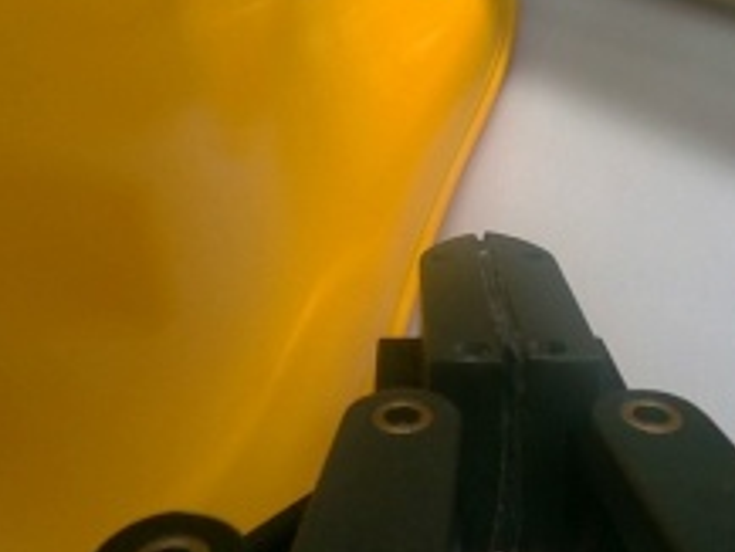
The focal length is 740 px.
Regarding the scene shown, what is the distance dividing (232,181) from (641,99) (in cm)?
10.5

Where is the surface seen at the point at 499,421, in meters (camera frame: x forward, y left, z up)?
(0.077, -0.014, -0.015)

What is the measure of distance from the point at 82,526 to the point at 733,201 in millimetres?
150

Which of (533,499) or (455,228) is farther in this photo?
(455,228)

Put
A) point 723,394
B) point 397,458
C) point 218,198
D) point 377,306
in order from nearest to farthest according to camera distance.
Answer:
point 397,458 < point 723,394 < point 377,306 < point 218,198

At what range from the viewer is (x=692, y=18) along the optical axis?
0.608 ft

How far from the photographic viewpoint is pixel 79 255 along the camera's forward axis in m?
0.191

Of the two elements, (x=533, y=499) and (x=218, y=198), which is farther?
(x=218, y=198)

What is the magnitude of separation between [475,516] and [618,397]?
19 mm

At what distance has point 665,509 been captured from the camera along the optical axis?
5.7 centimetres

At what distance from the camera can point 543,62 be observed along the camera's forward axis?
0.619 feet

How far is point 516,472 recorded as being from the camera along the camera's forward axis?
77 mm

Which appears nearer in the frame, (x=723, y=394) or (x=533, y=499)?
(x=533, y=499)

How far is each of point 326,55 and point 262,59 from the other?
0.019m

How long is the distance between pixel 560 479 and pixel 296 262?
0.363ft

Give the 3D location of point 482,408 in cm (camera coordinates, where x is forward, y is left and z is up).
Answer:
(7.7, -1.2, -1.4)

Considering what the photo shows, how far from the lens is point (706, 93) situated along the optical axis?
0.171 meters

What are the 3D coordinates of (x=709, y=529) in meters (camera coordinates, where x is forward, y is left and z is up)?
(0.055, -0.026, -0.019)

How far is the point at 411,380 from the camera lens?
86 millimetres

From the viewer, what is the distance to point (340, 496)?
6.2 cm

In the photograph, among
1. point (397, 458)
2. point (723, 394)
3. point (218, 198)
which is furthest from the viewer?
point (218, 198)

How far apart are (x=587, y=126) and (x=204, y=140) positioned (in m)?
0.100

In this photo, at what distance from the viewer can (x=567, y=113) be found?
178mm
